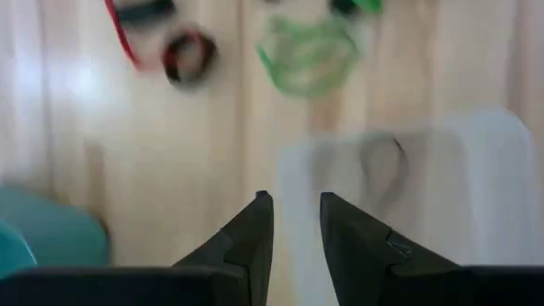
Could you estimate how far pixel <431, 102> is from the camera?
20.6 cm
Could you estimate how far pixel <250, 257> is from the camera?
6.1 cm
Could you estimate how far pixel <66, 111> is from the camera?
29.1 cm
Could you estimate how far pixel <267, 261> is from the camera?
8.4 cm
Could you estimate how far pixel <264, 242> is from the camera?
7.5 cm
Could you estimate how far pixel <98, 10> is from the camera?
26.9 cm
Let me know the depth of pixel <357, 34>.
21.4 cm
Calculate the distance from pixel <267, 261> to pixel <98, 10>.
29.2 cm
